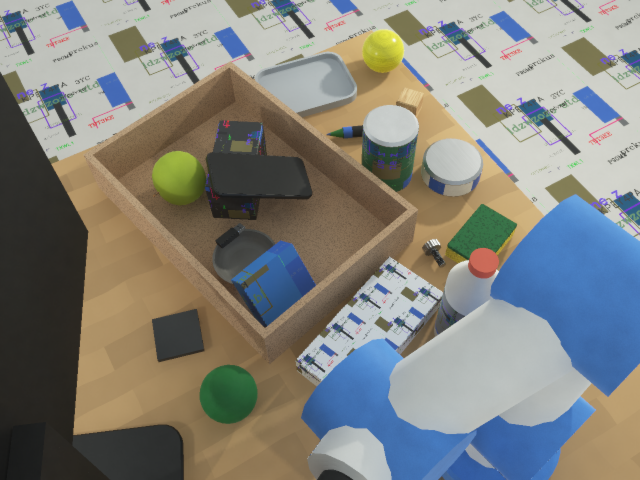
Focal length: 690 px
(1) how far apart the ball located at (383,51) and the can located at (451,167)
Use mm. Number only.
Solution: 232
(2) For a two-finger grasp, how wide is the tile located at (177,335)? Use mm. Number only.
Solution: 57
(3) The can located at (451,167) — how wide is it in reality? Use mm. Number only.
Solution: 83
(4) Planning a pinch grasp: is the ball located at (383,51) narrower than the 150mm finger gap?
Solution: Yep.
(5) Need depth of the can located at (451,167) from the camera. Use mm. Number only.
Solution: 969
